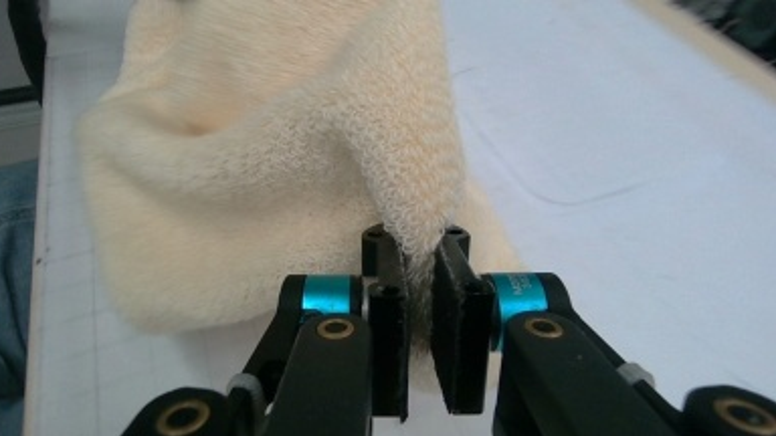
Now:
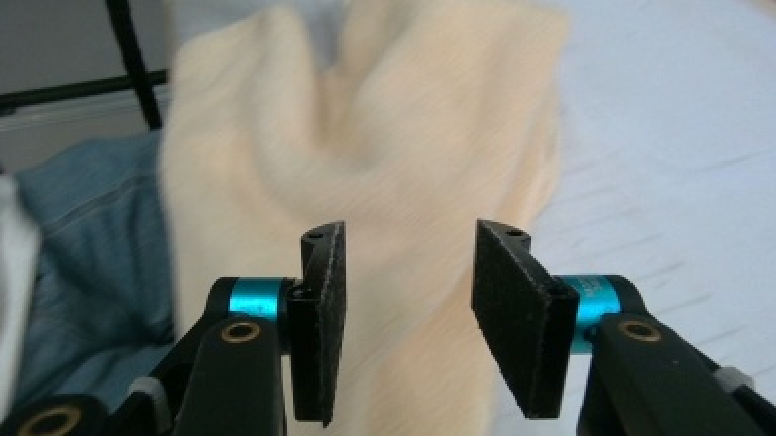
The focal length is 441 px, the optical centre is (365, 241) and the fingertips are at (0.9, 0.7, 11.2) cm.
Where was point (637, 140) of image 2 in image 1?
[526, 168]
